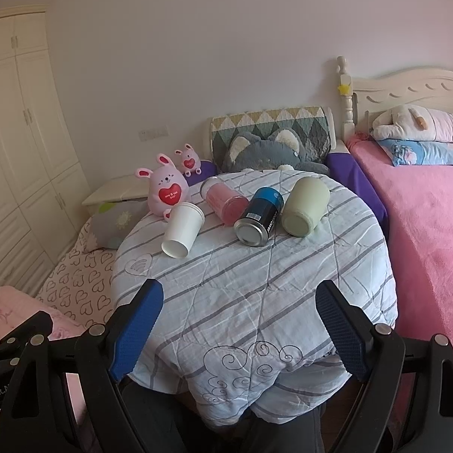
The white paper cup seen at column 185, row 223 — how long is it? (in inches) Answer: about 4 inches
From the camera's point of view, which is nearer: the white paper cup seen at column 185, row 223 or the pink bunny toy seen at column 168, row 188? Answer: the white paper cup
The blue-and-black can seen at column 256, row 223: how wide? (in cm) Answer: about 6 centimetres
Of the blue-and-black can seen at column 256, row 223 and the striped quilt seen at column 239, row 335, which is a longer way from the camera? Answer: the blue-and-black can
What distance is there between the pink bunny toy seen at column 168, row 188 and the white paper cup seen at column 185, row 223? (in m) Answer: about 0.16 metres
